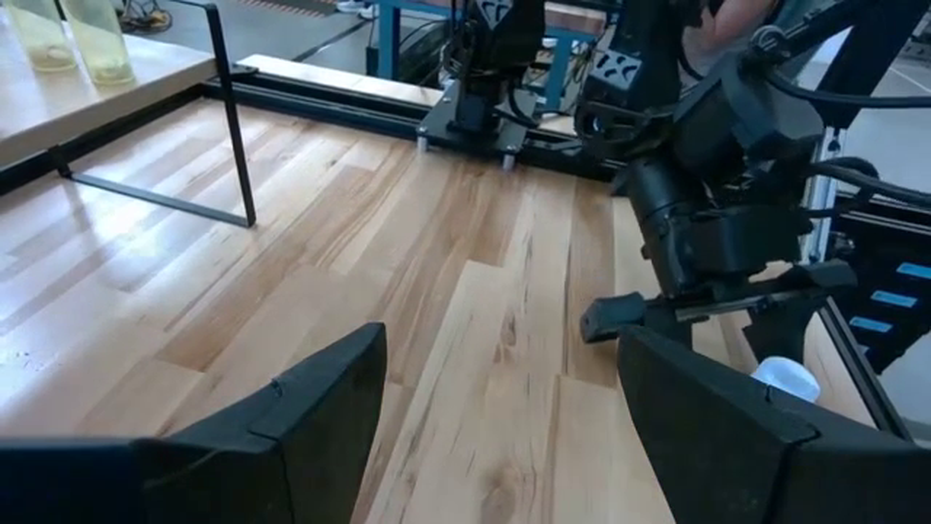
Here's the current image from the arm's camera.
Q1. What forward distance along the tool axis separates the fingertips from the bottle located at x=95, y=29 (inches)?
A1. 7.6

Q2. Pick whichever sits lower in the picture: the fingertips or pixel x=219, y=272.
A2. the fingertips

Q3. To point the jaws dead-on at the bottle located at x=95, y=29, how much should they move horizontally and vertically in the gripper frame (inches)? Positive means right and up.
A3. (-8.7, 3.6)

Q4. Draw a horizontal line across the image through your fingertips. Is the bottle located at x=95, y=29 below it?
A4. no

